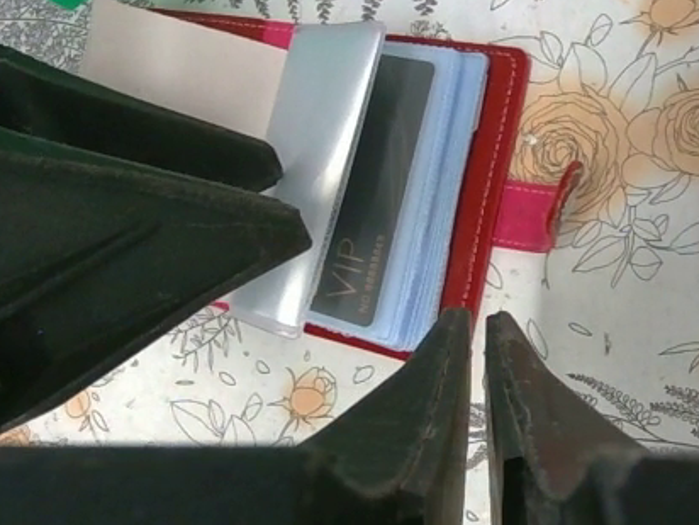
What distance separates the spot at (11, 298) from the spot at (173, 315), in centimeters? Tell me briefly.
The real-world distance between the spot at (11, 298) and the spot at (173, 315) is approximately 3.3 centimeters.

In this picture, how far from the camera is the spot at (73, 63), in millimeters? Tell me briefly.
From where the picture was taken, the spot at (73, 63) is about 323 millimeters away.

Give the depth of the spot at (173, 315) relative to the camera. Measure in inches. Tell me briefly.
The estimated depth of the spot at (173, 315) from the camera is 7.1 inches.

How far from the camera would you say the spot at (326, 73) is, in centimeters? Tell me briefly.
The spot at (326, 73) sits 23.2 centimeters from the camera.

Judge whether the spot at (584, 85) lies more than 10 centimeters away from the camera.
yep

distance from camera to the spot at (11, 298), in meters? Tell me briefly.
The distance from the camera to the spot at (11, 298) is 0.169 meters.

